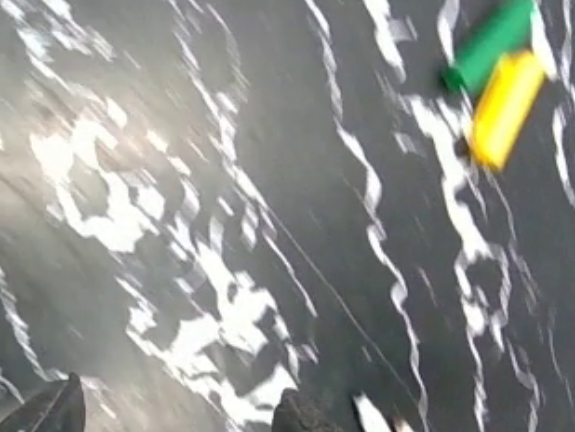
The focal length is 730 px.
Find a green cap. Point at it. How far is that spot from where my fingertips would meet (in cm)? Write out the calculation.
Where the fingertips would meet: at (173, 397), depth: about 14.9 cm
Green cap: at (503, 34), depth: about 26.3 cm
Forward = object depth - fingertip depth = 26.3 - 14.9 = 11.4 cm
Right of the fingertips: about 11.8 cm
Down from the fingertips: about -11.7 cm
Straight-line distance = sqrt(forward^2 + right^2 + down^2) = sqrt(11.4^2 + 11.8^2 + (-11.7)^2) = 20.2 cm
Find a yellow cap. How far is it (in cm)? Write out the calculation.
Location: (520, 75)
Edges: (478, 160), (530, 51)
Size in the image = sqrt((530 - 478)^2 + (160 - 51)^2) = 121 px
Real size: about 4.5 cm
Depth = focal length * real size / size in the image = 730 * 4.5 / 121 = 27.1 cm
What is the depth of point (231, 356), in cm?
25.3
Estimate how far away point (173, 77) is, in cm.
23.8
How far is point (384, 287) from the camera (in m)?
0.27
